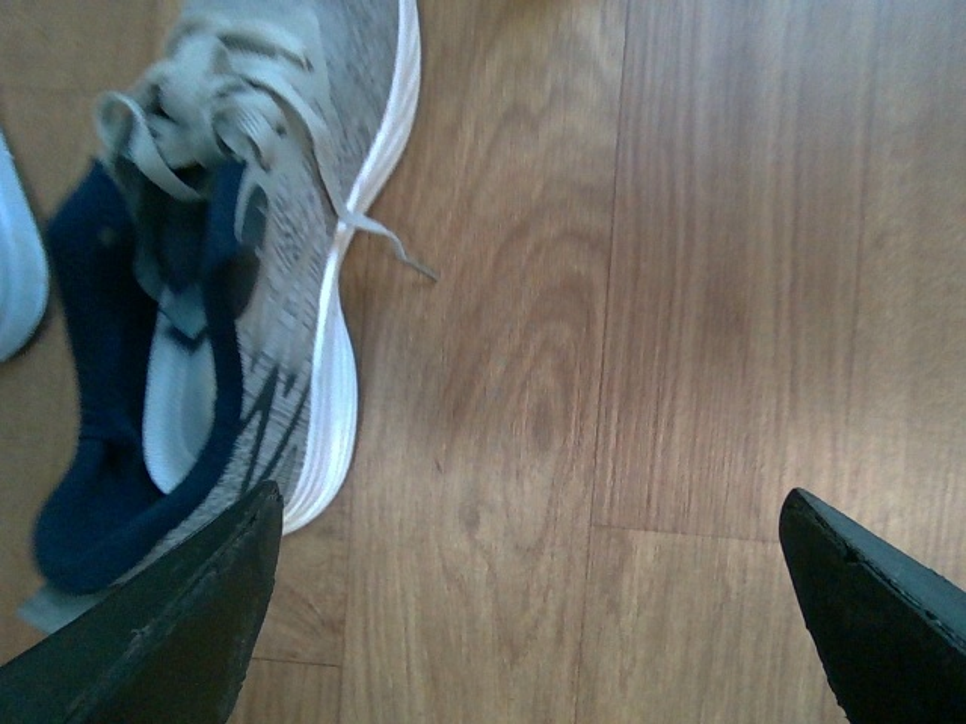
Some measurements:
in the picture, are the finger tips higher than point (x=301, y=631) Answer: Yes.
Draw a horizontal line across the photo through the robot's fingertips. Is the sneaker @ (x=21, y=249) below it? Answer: No.
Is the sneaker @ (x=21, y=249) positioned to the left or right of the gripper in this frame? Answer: Left.
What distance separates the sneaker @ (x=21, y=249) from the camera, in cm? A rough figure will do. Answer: 26 cm.
